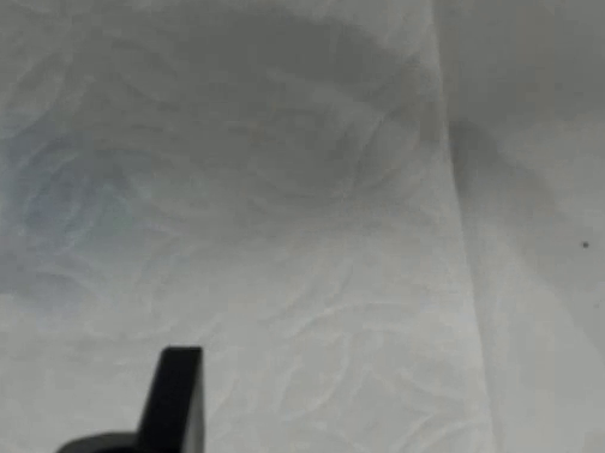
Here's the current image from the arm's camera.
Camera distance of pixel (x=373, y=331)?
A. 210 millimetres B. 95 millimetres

A

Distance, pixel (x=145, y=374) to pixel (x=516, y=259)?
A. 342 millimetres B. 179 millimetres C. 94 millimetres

C

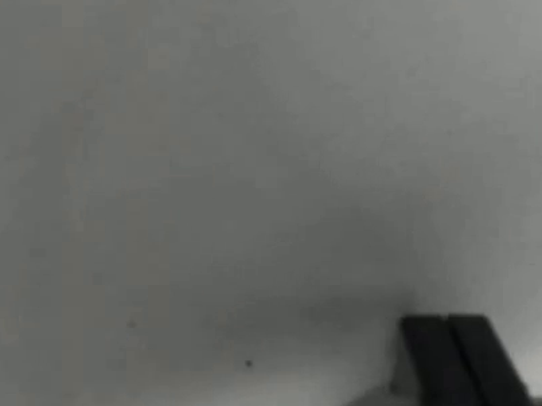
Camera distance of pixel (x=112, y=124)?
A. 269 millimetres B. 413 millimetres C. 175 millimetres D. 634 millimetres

C

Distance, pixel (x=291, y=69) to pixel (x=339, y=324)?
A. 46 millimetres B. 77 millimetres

A

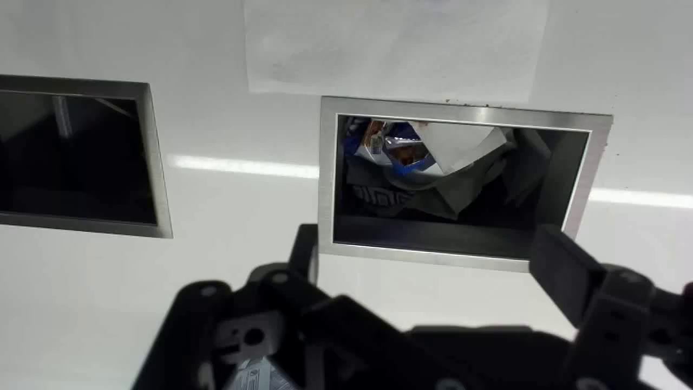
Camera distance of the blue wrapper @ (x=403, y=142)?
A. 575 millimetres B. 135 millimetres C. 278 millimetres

A

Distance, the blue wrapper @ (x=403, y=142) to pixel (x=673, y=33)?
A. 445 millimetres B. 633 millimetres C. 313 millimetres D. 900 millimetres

C

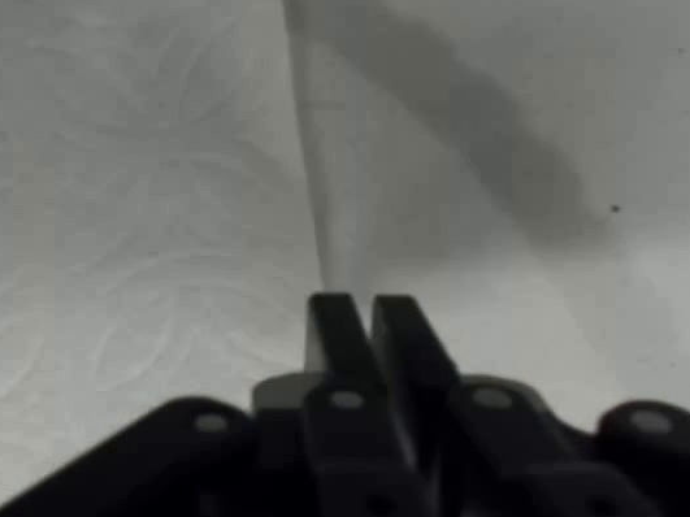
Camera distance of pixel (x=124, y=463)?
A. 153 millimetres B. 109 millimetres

B

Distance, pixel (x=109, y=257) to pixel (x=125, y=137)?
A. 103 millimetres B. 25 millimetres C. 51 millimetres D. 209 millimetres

B

